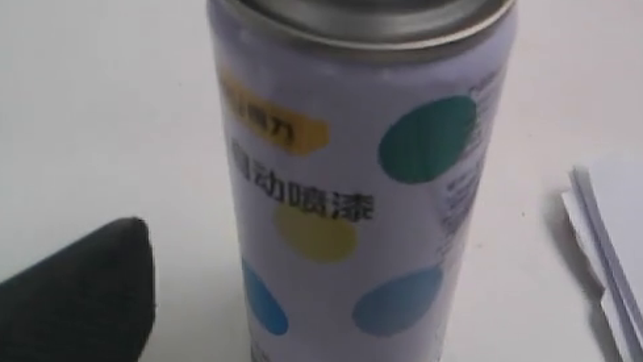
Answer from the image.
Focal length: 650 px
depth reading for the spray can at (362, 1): 4.1 inches.
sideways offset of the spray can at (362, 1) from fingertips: Left: 0.4 inches.
